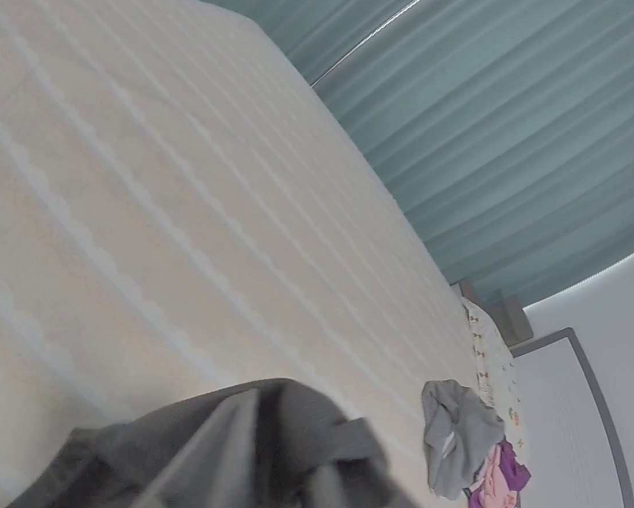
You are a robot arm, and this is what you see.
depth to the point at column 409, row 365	0.559m
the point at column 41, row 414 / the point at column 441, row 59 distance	1.559m
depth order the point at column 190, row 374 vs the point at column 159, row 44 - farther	the point at column 159, row 44
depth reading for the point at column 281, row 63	0.898m
